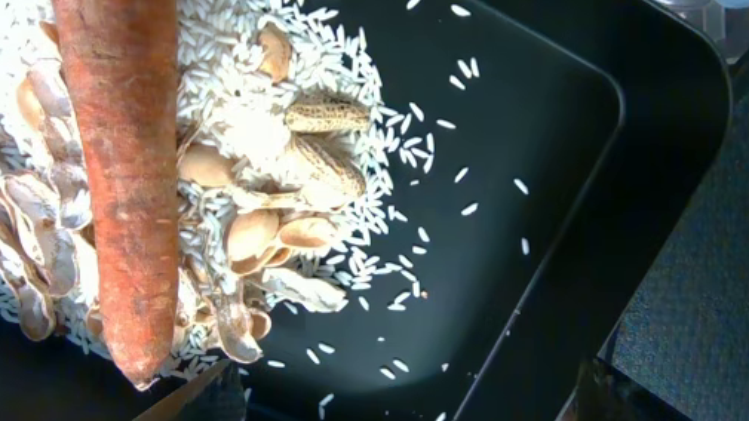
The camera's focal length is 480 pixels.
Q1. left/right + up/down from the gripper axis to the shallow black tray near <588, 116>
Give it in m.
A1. Right 0.059 metres, up 0.030 metres

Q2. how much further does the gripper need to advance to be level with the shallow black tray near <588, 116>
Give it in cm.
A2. About 9.2 centimetres

